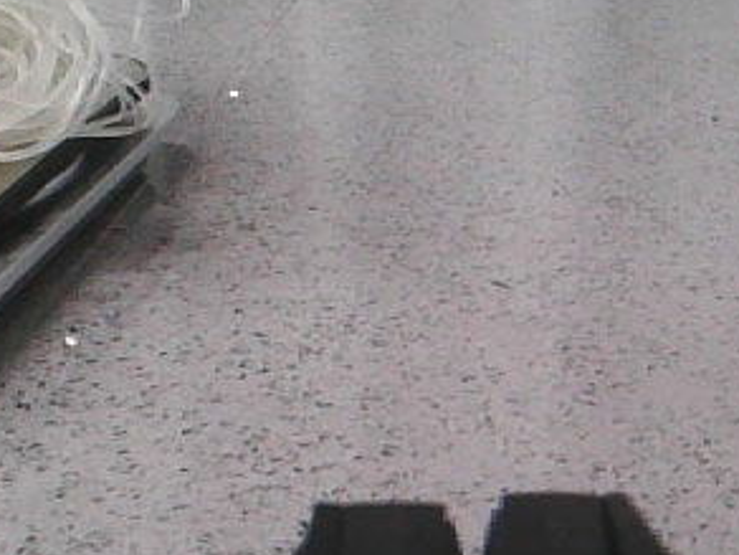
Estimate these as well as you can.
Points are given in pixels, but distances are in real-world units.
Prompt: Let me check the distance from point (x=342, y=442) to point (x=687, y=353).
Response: Approximately 9.6 centimeters.

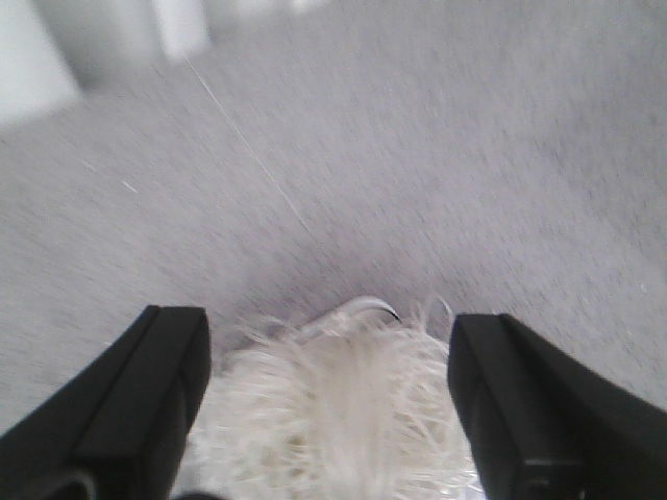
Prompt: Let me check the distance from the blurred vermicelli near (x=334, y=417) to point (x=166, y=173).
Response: Approximately 22.3 centimeters.

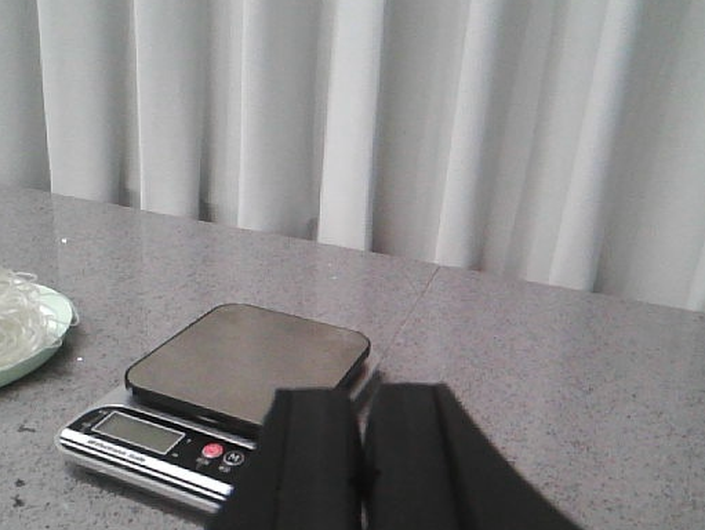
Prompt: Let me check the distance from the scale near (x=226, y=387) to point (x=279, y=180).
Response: Approximately 43.6 centimeters.

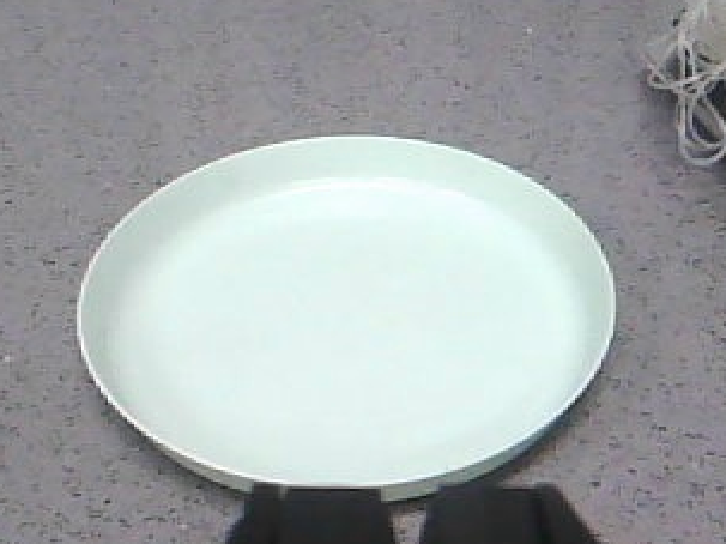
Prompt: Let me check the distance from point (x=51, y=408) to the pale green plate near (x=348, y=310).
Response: Approximately 10.6 centimeters.

